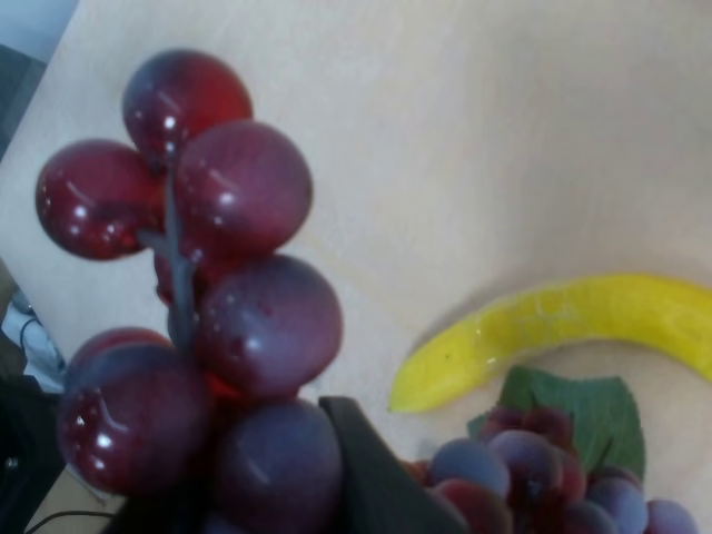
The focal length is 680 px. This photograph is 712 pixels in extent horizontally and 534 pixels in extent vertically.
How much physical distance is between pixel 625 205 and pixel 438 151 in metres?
0.112

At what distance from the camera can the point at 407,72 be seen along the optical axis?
1.336ft

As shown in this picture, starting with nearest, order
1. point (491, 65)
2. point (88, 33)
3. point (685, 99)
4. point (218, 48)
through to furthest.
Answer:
point (685, 99) < point (491, 65) < point (218, 48) < point (88, 33)

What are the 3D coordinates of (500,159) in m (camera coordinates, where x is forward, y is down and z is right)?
(0.362, -0.064, 0.073)

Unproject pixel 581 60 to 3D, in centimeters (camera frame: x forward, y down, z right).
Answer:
(33.9, -10.9, 10.8)

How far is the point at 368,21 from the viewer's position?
1.415 ft

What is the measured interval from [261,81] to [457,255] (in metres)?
0.215

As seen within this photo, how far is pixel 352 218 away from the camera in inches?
16.74

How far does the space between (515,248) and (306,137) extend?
0.577 ft

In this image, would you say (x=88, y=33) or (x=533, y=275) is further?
(x=88, y=33)

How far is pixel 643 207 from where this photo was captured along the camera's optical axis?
0.313 meters

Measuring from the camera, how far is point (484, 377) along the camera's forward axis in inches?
13.10

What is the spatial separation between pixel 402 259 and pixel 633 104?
0.480ft

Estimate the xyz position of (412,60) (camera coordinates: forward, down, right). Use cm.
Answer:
(40.6, -13.1, 2.9)

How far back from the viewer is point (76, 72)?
2.207 ft

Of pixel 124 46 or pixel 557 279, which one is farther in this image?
pixel 124 46

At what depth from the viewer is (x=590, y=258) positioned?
32.7 centimetres

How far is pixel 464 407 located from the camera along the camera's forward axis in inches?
14.16

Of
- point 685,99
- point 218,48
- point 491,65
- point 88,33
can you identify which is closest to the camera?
point 685,99

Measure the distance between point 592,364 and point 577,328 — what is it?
0.102ft

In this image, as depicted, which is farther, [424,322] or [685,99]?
[424,322]

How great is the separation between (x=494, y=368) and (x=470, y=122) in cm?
13.8

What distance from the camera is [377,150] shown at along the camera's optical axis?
417mm
